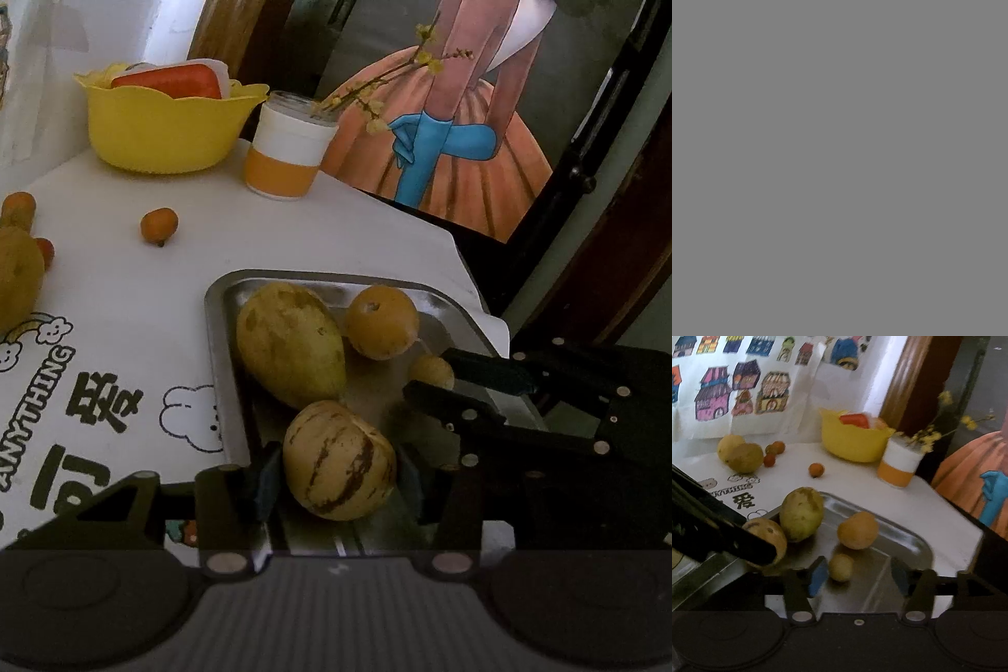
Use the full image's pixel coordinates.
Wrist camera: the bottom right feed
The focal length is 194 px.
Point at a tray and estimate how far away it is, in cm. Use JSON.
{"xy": [919, 542], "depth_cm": 25.4}
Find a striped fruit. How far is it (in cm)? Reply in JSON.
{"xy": [771, 535], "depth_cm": 15.8}
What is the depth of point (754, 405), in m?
0.317
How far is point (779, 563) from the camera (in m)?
0.182
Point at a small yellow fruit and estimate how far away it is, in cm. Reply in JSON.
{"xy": [840, 567], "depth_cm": 17.6}
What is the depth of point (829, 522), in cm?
25.8
